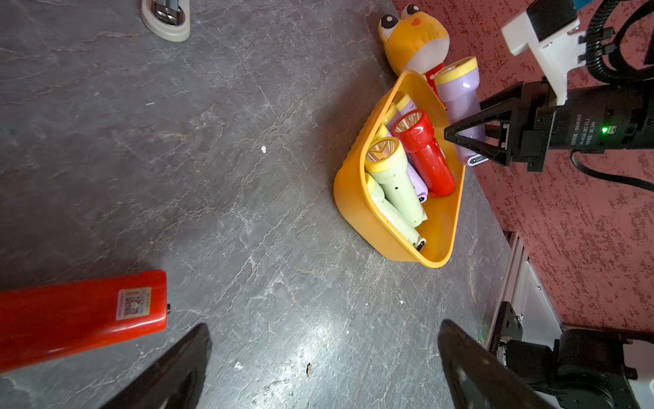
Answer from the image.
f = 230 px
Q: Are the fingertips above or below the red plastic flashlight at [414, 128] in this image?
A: Below
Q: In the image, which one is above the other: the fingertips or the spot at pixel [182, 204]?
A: The spot at pixel [182, 204]
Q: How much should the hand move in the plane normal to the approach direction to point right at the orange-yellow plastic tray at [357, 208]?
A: Right: 3.5 cm, down: 2.5 cm
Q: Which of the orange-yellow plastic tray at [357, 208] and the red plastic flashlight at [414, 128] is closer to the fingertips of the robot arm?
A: The orange-yellow plastic tray
